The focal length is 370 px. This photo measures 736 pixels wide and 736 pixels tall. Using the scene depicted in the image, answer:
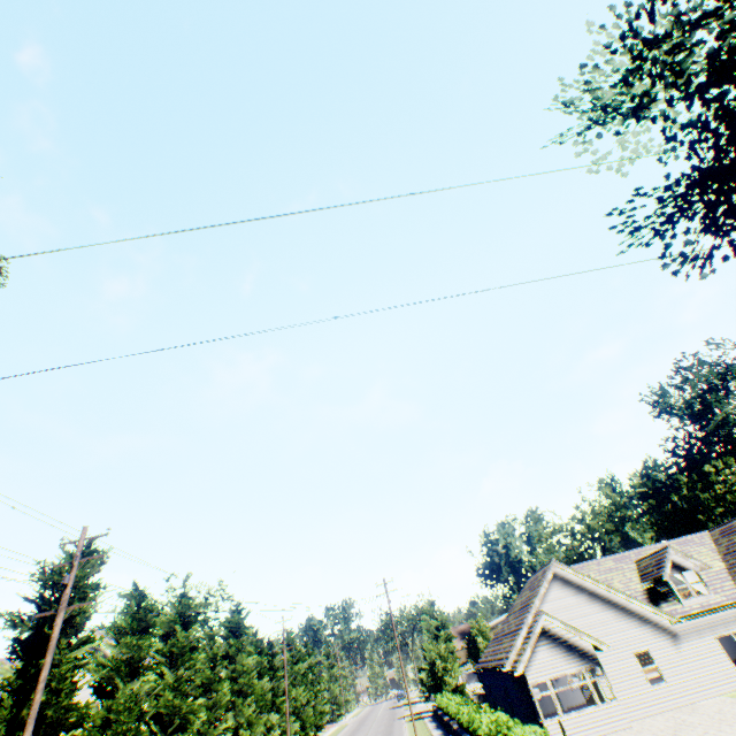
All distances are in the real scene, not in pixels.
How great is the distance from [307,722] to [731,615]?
153 feet

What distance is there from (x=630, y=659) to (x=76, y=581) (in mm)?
29088

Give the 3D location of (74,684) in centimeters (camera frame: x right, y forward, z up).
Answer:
(-1186, 1486, -1279)

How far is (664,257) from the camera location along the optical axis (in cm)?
686

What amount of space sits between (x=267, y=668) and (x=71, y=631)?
28192mm

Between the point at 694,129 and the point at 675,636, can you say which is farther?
the point at 675,636

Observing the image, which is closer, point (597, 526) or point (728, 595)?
point (728, 595)

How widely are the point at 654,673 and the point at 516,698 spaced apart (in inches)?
817

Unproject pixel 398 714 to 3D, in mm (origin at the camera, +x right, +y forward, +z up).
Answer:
(4433, 53531, -50436)

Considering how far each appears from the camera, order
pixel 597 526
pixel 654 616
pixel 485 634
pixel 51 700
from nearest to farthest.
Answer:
pixel 51 700 → pixel 654 616 → pixel 485 634 → pixel 597 526

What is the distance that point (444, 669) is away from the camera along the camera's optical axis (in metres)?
43.1

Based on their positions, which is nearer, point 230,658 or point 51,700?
point 51,700

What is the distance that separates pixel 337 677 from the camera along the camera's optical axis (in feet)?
262

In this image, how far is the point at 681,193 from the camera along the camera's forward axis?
6234 mm

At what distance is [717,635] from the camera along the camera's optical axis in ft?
69.5

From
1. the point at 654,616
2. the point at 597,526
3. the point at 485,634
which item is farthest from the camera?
the point at 597,526

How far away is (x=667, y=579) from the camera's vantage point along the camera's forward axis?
74.9 ft

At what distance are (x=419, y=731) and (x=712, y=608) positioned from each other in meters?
26.7

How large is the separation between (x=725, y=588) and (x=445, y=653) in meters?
31.7

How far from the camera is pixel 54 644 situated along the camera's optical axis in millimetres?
13227

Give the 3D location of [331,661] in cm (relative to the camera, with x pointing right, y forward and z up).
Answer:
(-756, 7681, -6133)

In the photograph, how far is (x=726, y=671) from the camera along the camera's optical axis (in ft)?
66.3

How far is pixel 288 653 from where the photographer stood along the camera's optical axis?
49.7 meters
